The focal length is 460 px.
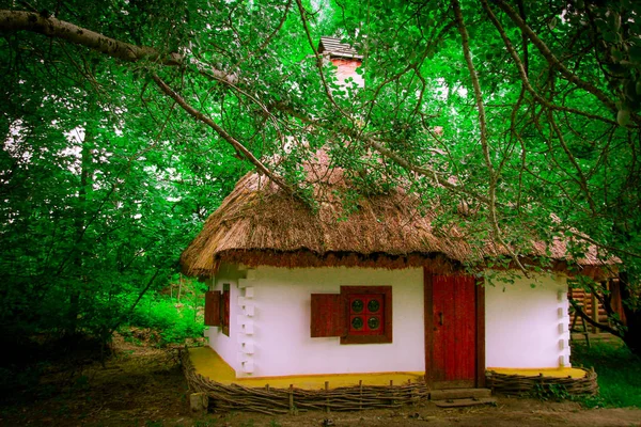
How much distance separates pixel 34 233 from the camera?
20.6ft

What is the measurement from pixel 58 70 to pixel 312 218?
3659mm

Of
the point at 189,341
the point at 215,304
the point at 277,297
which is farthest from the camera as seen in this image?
the point at 189,341

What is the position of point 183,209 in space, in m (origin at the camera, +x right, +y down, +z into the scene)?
(-2.56, -0.07, 8.58)

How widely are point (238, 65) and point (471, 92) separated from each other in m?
3.90

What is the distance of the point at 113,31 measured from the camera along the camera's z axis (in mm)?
4586

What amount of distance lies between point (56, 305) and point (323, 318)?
12.2 feet

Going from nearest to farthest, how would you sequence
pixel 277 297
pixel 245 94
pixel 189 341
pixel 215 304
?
pixel 245 94, pixel 277 297, pixel 215 304, pixel 189 341

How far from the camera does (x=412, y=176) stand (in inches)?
197

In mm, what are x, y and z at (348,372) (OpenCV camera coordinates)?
(412, 2306, 6684)

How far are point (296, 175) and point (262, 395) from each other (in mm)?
2779

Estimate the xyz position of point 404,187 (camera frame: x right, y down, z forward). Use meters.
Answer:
(1.24, -0.39, 6.80)

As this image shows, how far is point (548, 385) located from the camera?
6.79 metres

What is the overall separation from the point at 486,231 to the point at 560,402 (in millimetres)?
3468

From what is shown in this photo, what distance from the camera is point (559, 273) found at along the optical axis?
291 inches

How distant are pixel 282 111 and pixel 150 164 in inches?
153

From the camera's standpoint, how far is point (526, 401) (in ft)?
21.6

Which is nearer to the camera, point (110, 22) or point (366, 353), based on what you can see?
point (110, 22)

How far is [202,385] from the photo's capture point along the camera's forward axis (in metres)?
5.99

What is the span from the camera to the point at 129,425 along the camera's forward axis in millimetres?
5375

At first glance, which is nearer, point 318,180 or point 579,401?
point 318,180

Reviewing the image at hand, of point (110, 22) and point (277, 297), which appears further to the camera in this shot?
point (277, 297)

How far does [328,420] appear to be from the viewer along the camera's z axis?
18.2ft
